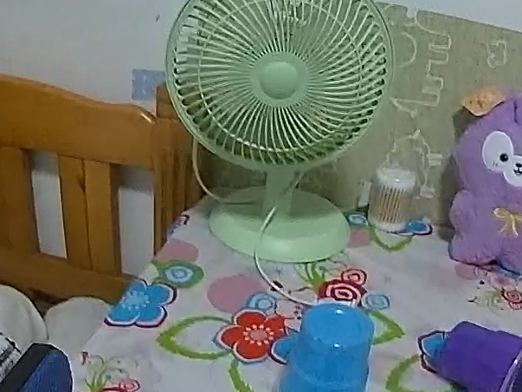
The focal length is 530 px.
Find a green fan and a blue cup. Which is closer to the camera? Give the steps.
Green fan: pixel (280, 54), depth ≈ 46.7 cm
Blue cup: pixel (324, 379), depth ≈ 36.7 cm
Compare the depths: 36.7 < 46.7
Answer: blue cup
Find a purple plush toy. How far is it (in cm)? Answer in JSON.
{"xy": [506, 156], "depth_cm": 61.1}
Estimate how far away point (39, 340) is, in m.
0.639
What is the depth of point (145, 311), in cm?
48.5
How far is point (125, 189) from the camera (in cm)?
78.8
